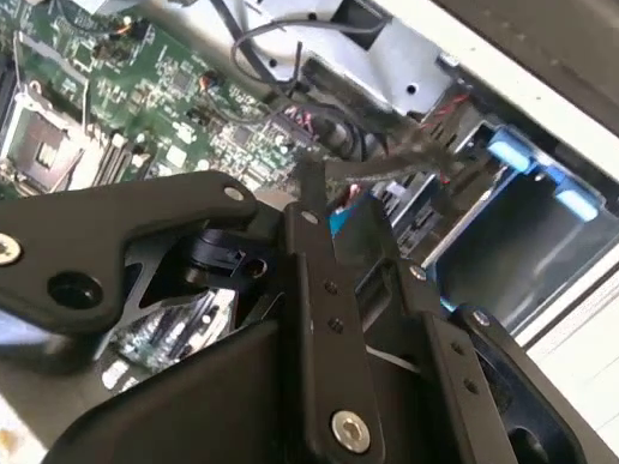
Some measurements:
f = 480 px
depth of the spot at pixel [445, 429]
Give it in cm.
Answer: Looks like 7.7 cm.
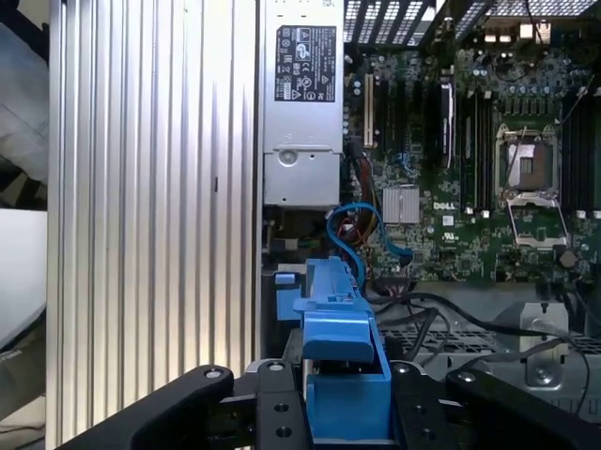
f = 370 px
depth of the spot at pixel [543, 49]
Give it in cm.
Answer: Looks like 44.9 cm.
